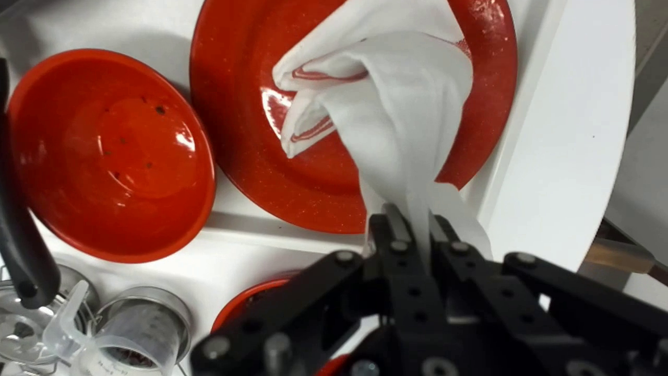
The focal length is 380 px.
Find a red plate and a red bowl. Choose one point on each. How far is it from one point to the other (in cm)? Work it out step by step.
Red plate: at (302, 188), depth ≈ 34.8 cm
Red bowl: at (112, 149), depth ≈ 33.4 cm
Difference in the image plane ≈ 16.8 cm
Depth difference = 34.8 - 33.4 = 1.4 cm
Distance = sqrt(difference in the image plane^2 + depth difference^2) = sqrt(16.8^2 + 1.4^2) = 16.9 cm
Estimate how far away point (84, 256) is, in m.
0.381
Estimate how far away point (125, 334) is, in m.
0.332
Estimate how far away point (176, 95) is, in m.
0.267
